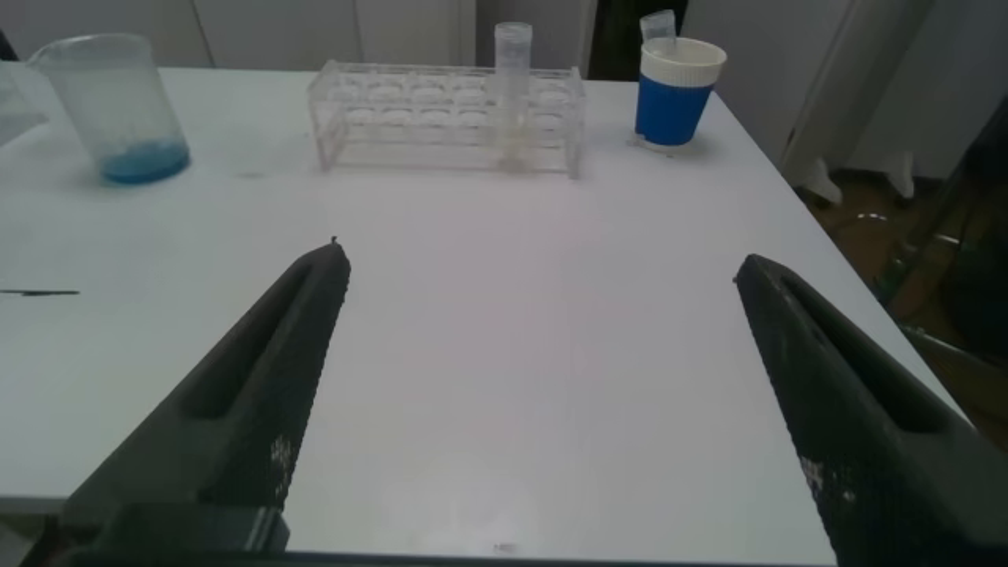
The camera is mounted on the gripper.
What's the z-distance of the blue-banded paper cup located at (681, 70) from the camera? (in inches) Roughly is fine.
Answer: 18 inches
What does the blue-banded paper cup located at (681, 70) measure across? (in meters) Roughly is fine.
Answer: 0.06 meters
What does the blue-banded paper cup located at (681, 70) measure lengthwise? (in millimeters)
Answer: 104 millimeters
